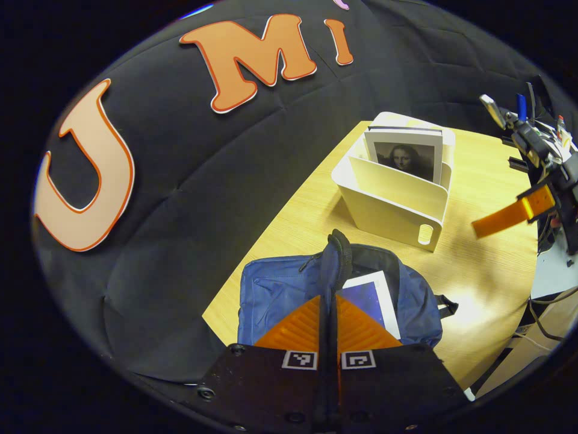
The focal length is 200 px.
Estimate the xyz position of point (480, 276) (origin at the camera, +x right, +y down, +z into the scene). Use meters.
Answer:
(0.410, 0.152, 0.244)

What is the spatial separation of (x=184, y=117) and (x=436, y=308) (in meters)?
0.62

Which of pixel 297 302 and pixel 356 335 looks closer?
pixel 356 335

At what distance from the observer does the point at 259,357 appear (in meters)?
0.06

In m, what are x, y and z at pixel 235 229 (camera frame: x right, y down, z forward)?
(-0.149, 0.037, 0.515)

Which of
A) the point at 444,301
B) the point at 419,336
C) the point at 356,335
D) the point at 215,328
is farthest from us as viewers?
the point at 215,328

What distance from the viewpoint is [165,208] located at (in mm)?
334

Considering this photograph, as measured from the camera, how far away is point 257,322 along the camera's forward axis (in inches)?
12.92

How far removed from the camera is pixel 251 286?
14.76 inches

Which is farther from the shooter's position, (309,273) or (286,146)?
(286,146)

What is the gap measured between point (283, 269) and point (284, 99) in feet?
1.55

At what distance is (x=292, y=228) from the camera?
1.896 feet

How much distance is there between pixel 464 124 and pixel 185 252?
170.5 centimetres

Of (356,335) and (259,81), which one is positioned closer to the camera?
(356,335)

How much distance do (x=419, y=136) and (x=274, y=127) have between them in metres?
0.35

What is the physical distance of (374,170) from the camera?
0.39 m

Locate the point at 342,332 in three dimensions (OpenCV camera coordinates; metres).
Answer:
(0.026, 0.071, 0.084)

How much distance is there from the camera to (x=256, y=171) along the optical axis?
48.4cm

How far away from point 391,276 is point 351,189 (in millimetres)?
206

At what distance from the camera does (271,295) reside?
359mm

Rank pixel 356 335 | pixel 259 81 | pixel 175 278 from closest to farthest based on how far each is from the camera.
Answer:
pixel 356 335 < pixel 259 81 < pixel 175 278

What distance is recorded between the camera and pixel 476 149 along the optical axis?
40.8cm

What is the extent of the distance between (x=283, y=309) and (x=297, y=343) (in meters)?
0.29
